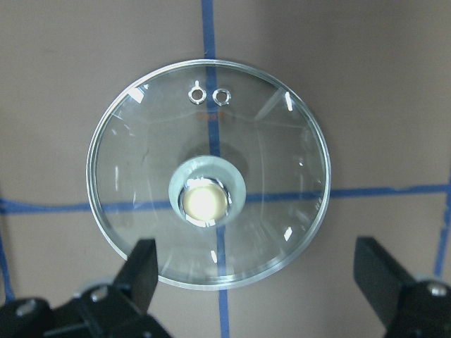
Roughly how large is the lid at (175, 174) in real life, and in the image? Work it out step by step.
True size ≈ 22.4 cm
Endpoints: (87, 174), (330, 174)
Size in pixels = 330 − 87 = 243 px
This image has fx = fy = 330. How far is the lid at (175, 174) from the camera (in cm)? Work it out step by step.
Depth = focal length × true size ÷ size in pixels = 330 × 22.4 ÷ 243 = 30.4 cm
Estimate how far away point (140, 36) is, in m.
0.27
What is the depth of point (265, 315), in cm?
34.4
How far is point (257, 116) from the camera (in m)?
0.29
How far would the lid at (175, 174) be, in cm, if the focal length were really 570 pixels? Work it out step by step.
Depth = focal length × true size ÷ size in pixels = 570 × 22.4 ÷ 243 = 52.5 cm
